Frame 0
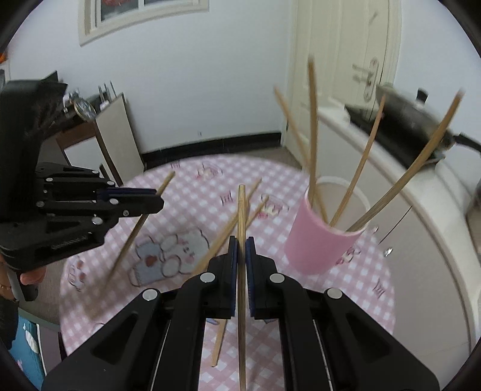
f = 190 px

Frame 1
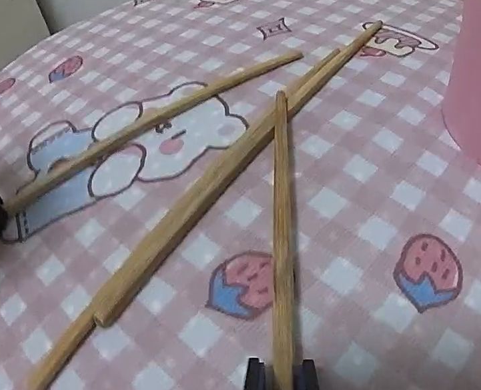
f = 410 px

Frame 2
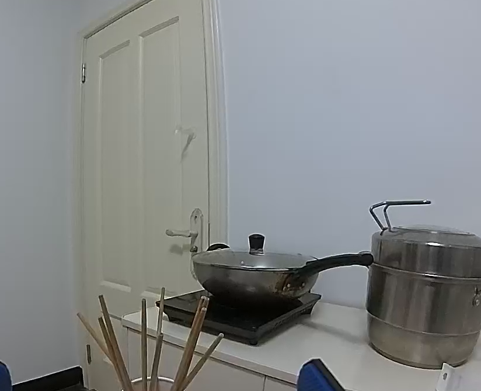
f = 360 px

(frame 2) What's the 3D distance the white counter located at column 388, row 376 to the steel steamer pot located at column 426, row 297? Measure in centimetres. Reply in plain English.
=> Straight-line distance, the white counter located at column 388, row 376 to the steel steamer pot located at column 426, row 297: 14.8 cm.
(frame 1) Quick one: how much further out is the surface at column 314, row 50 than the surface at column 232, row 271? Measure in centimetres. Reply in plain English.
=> Along the optical axis, the surface at column 314, row 50 is offset behind the surface at column 232, row 271 by 9.5 cm.
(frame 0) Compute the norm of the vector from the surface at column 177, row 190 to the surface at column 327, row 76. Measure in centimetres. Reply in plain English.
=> The segment joining the surface at column 177, row 190 and the surface at column 327, row 76 has a length of 118.2 cm.
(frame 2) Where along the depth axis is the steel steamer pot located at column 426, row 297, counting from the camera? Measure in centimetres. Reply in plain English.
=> From the lens, the steel steamer pot located at column 426, row 297 is about 55.9 cm away.
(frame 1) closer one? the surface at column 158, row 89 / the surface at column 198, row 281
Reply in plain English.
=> Between the surface at column 158, row 89 and the surface at column 198, row 281, the one more in the foreground is the surface at column 198, row 281.
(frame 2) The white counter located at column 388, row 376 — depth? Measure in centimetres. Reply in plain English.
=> The white counter located at column 388, row 376 appears at a camera distance of 52.5 cm.
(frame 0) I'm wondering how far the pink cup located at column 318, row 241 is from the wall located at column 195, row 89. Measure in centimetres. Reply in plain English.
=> A string stretched from the wall located at column 195, row 89 to the pink cup located at column 318, row 241 would measure 148.5 cm.
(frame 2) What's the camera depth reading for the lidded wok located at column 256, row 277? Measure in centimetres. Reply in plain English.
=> The z-distance from the camera to the lidded wok located at column 256, row 277 is 73.8 cm.
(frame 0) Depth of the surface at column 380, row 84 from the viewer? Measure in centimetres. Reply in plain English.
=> The surface at column 380, row 84 sits 57.2 cm from the camera.
